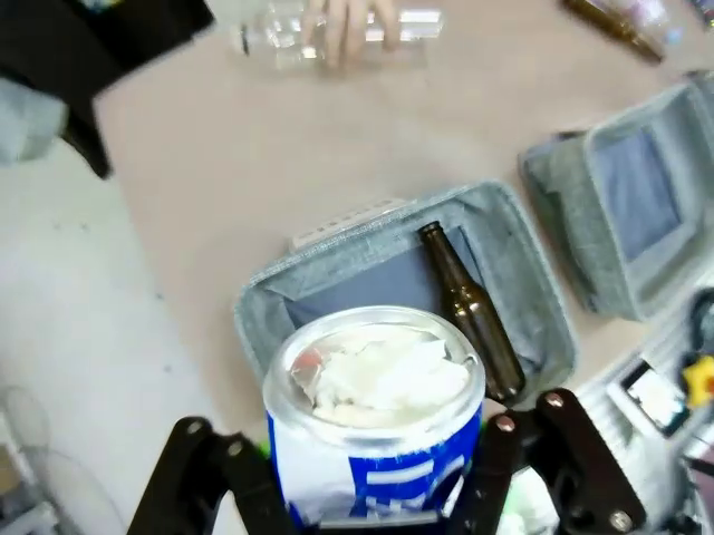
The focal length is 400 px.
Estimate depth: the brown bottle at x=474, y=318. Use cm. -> Maybe 38.4 centimeters.
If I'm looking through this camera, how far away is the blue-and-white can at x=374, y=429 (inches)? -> 3.4 inches.
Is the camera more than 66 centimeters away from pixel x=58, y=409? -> Yes
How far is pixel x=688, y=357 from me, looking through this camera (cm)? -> 60.1 centimeters from the camera.
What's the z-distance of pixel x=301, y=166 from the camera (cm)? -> Depth: 42.5 centimeters.
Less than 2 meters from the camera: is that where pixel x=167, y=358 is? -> Yes
